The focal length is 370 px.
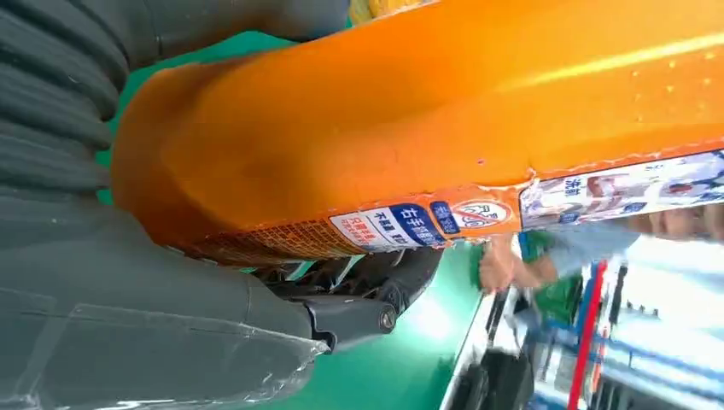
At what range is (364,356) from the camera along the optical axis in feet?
1.674

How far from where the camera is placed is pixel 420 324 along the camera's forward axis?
638mm

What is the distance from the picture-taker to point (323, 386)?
1.464ft

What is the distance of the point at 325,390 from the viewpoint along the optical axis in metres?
0.451

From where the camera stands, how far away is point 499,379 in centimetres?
84.8

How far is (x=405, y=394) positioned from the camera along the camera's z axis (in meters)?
0.627

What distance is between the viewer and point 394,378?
1.936 ft

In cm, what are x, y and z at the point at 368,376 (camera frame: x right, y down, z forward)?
(0.8, 24.1, 52.5)

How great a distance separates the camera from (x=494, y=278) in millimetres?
825

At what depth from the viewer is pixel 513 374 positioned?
87.2 centimetres
